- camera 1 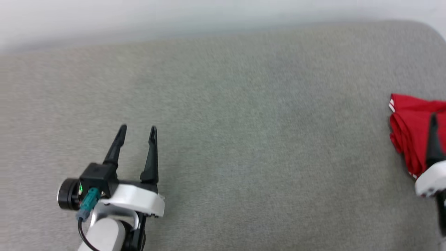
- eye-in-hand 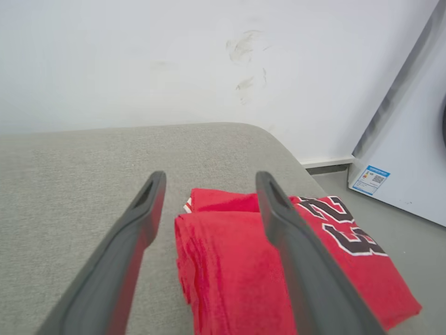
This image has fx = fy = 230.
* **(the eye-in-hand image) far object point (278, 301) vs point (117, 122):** point (117, 122)
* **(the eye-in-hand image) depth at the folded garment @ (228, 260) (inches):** 7.4
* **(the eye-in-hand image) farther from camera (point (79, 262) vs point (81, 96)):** point (81, 96)
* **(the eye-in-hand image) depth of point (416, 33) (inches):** 25.4
